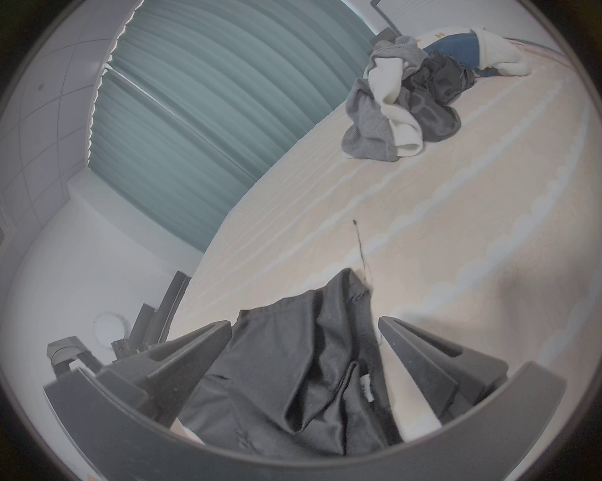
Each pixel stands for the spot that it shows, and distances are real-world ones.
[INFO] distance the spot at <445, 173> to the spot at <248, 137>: 1.59 m.
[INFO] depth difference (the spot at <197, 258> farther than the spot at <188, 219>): 0.38 m.
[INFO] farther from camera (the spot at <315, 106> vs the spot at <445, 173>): The spot at <315, 106>.
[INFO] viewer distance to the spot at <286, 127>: 1.24 m.
